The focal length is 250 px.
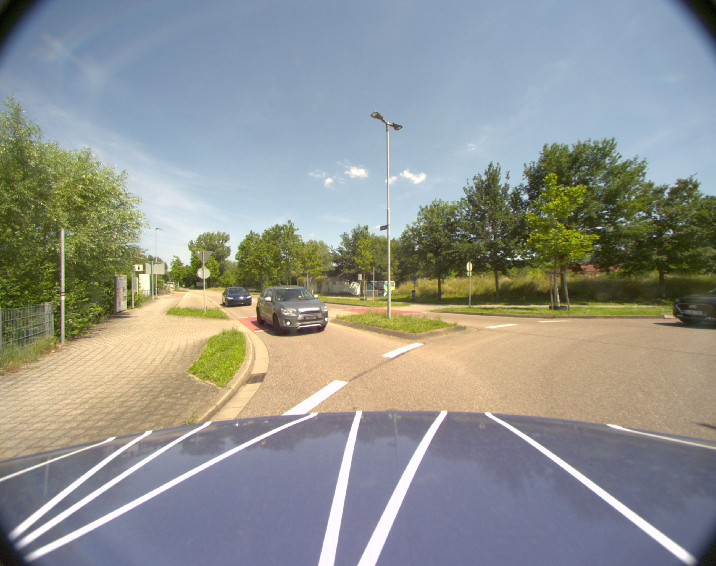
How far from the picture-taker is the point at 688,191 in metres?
18.5

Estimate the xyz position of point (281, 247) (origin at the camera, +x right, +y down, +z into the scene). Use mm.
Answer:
(-12253, -6024, 39712)

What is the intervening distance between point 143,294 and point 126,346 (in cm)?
1330

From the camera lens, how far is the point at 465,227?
846 inches

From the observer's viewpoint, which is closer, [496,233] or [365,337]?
[365,337]

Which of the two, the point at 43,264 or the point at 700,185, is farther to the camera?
the point at 700,185

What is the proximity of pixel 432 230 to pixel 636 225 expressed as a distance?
1414cm

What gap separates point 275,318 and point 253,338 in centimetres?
100

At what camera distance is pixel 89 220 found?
25.8 ft

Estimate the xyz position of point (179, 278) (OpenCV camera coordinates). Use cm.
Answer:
(-5591, -235, 7834)

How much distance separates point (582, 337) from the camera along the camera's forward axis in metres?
7.53

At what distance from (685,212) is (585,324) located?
17.5m

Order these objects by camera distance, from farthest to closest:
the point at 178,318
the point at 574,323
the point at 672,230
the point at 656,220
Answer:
the point at 656,220, the point at 672,230, the point at 178,318, the point at 574,323

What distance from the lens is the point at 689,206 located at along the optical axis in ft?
57.0

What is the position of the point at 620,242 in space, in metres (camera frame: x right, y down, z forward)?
(18.12, -3.00, 17.43)

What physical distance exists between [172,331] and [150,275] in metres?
20.6

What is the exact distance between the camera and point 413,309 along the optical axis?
17.4m

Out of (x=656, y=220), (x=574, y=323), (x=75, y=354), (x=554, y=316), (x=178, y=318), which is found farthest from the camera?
(x=656, y=220)

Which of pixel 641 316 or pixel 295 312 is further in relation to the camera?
pixel 641 316

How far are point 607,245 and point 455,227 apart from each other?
11.1m

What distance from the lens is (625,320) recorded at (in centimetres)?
1077

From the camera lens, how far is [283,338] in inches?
334

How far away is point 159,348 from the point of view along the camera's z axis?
22.4ft
